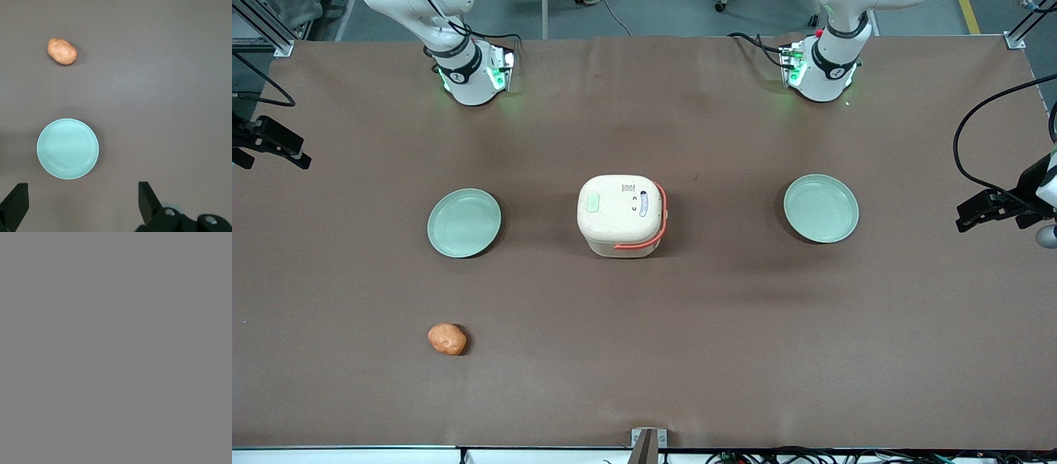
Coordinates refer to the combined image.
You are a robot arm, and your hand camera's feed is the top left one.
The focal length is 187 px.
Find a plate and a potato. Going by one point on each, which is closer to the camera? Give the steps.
Plate: at (68, 149), depth ≈ 61.5 cm
Potato: at (62, 51), depth ≈ 54.6 cm
Comparison: 54.6 < 61.5
Closer: potato
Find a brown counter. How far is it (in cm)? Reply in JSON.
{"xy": [172, 96], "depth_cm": 60.8}
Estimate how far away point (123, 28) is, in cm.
59.1
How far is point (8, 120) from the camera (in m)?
0.616
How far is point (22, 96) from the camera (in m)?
0.609
